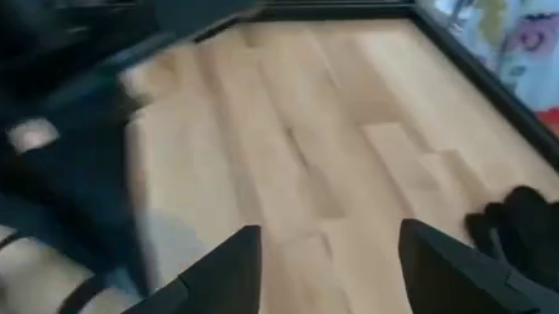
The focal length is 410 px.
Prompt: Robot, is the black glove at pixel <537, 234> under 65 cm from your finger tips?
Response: yes

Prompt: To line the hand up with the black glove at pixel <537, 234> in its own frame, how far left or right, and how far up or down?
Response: right: 18.6 cm; down: 10.4 cm

